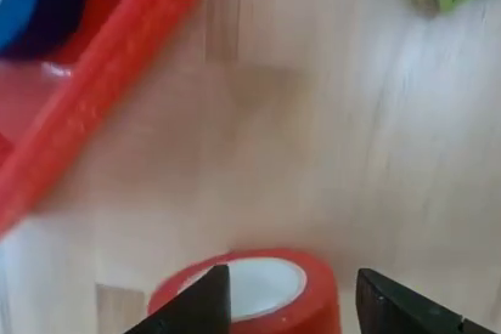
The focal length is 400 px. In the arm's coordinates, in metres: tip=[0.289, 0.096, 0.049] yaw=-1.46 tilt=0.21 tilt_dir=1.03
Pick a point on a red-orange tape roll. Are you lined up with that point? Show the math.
Red-orange tape roll: at (286, 328)
Where the gripper would land: (304, 242)
Gap right in the image ≈ -0.001 m
Gap up in the image ≈ -0.011 m
Image right, in the arm's axes = (cos(yaw), sin(yaw)) = (cos(-1.46), sin(-1.46)) = (0.111, -0.994)
Image up, in the arm's axes = (-sin(yaw), cos(yaw)) = (0.994, 0.111)
Move = gap right × image right + gap up × image up = -0.001 × (0.111, -0.994) + (-0.011) × (0.994, 0.111) = (-0.011, 0.000) m
Target = tip + move = (0.289, 0.096) + (-0.011, 0.000) = (0.278, 0.096) m
Length of the move = √((-0.011)² + 0.000²) = 0.011 m
Lined up (within 0.02 m)? 0.011 < 0.02, so yes
